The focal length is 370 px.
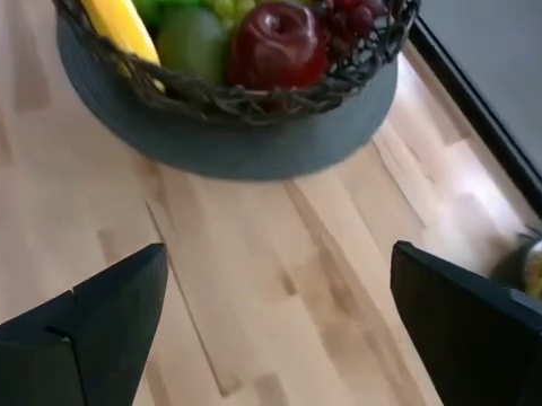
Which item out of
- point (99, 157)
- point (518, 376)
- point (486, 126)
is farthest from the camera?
point (486, 126)

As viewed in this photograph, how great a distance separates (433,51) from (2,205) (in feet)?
1.585

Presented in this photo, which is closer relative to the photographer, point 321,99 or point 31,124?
point 321,99

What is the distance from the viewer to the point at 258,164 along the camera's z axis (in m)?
0.348

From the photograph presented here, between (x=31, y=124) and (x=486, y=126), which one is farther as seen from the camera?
(x=486, y=126)

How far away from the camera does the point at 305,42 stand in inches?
10.97

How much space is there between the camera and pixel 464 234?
0.365 meters

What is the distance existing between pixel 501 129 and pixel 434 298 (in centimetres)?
40.9

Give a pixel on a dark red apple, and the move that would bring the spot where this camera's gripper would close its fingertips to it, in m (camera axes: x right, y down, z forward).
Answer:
(280,45), offset (0.002, -0.136, 0.165)

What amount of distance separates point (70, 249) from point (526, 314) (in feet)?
0.974

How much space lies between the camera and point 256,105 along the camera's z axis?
0.848ft

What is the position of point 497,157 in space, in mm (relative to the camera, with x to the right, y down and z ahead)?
(249, -50, 414)

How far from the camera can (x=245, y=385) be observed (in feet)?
0.891

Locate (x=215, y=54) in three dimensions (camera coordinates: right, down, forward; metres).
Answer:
(-0.045, -0.120, 0.295)

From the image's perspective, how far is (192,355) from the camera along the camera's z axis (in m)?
0.272

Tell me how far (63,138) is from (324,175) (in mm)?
243

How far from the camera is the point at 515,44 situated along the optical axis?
1.916 m

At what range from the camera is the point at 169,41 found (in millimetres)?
294
